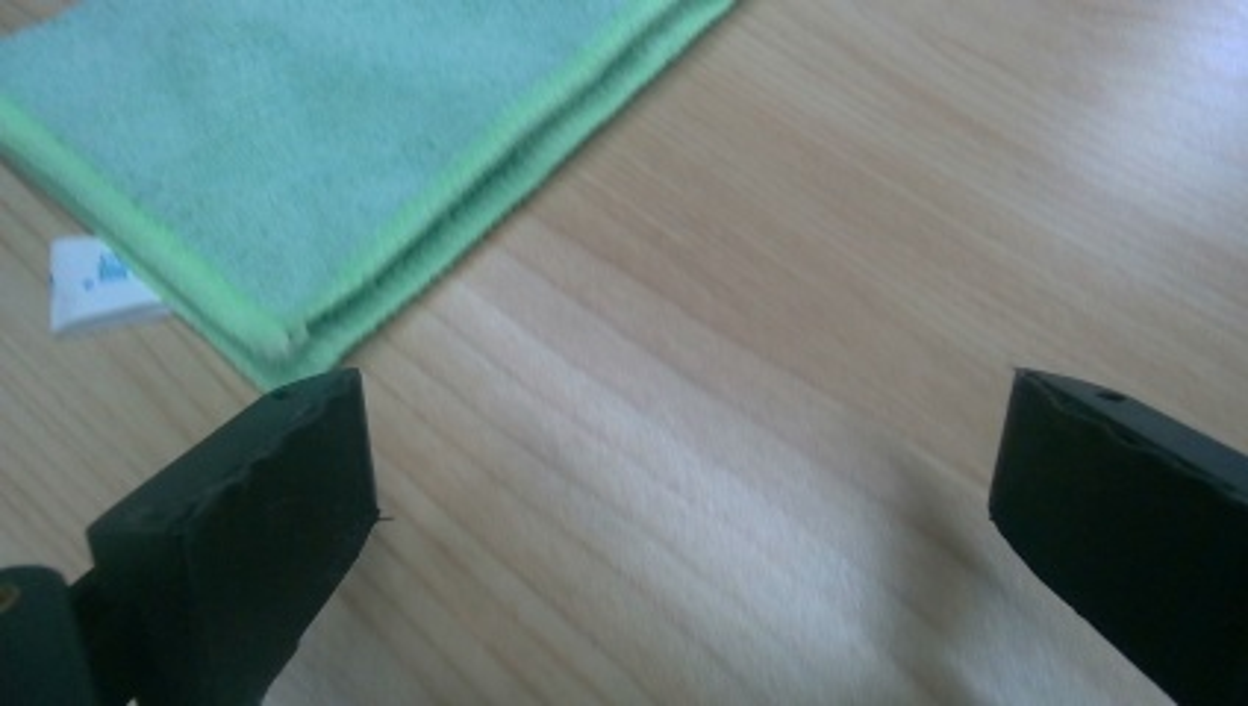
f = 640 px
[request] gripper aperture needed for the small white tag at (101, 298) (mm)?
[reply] Best guess: 19 millimetres.
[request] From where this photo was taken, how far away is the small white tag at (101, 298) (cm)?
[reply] 13 centimetres.
